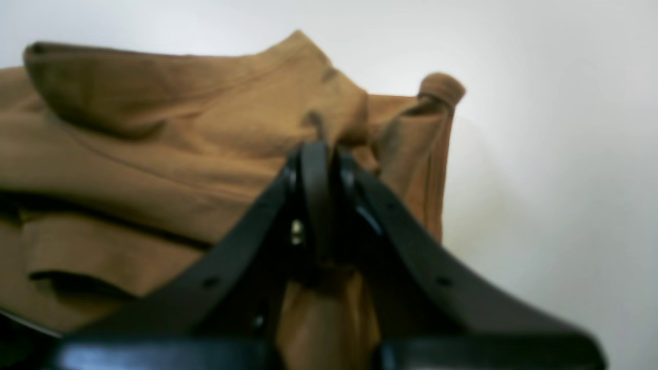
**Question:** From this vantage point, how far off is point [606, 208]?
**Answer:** 5.6 inches

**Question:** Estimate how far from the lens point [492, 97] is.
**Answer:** 6.1 inches

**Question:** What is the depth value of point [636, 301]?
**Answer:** 5.2 inches

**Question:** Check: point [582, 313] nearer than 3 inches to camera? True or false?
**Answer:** false

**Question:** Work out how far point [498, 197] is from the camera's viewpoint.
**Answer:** 5.7 inches

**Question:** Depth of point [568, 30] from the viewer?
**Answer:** 6.3 inches

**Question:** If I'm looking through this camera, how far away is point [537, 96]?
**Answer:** 6.0 inches

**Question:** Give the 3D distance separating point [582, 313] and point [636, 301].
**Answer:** 1.1 inches

